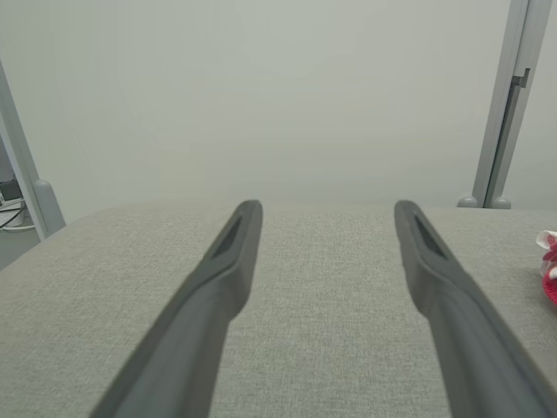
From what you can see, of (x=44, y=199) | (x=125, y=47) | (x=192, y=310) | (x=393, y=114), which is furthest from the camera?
(x=44, y=199)

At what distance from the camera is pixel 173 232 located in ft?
1.365

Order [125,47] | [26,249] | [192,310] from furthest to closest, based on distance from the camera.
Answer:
1. [26,249]
2. [125,47]
3. [192,310]

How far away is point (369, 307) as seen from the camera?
272 mm

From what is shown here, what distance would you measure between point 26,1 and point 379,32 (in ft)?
2.201

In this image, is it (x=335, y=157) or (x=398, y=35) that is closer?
(x=398, y=35)

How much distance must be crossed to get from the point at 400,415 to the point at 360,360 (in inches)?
1.65

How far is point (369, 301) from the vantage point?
277mm

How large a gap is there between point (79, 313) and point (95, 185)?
0.644m

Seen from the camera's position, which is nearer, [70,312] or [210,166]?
[70,312]

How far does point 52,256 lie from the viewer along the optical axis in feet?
1.329

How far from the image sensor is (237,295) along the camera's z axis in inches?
3.38

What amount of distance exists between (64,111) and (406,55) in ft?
2.360

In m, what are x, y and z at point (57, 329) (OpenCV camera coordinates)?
(-0.166, 0.091, 0.297)

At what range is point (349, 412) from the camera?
0.673 feet

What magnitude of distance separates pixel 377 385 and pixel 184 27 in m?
0.666

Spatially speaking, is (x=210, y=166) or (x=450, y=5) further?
(x=210, y=166)

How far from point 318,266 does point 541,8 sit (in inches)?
22.98

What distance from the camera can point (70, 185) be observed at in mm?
901

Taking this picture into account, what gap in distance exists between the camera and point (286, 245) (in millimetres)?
364

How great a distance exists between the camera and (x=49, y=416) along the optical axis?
0.760 ft

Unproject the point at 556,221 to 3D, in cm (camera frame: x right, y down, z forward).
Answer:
(33.0, 1.7, 36.6)

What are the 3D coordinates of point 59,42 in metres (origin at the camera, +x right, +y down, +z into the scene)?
(-0.426, -0.328, 0.726)
